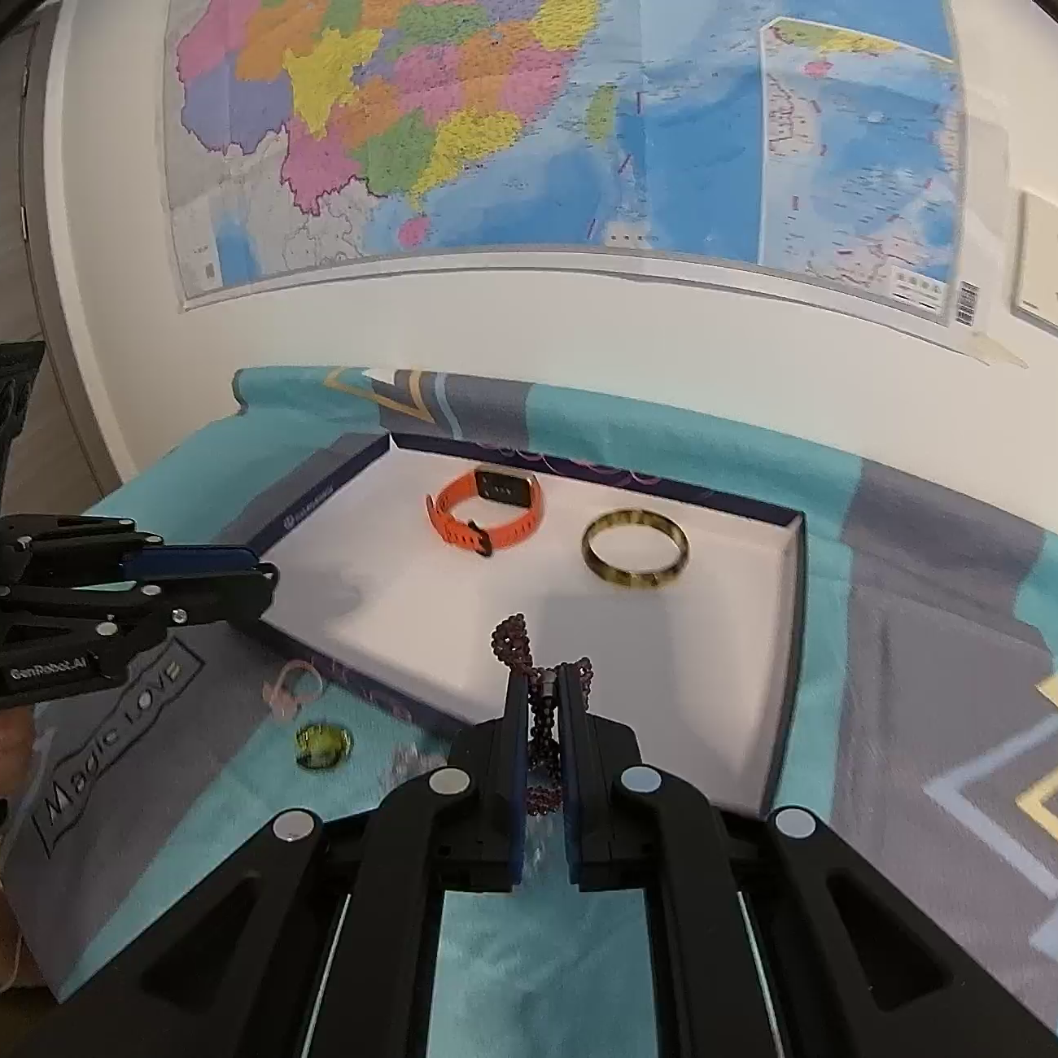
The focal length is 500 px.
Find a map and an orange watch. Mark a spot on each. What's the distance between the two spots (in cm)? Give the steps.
Map: pixel (736, 155), depth ≈ 21.5 cm
Orange watch: pixel (491, 483), depth ≈ 31.7 cm
Difference across the image ≈ 25.3 cm
Depth difference = 31.7 - 21.5 = 10.2 cm
Distance = √(difference across the image² + depth difference²) = √(25.3² + 10.2²) = 27.3 cm
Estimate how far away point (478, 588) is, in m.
0.268
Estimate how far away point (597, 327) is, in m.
0.336
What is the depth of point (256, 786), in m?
0.181
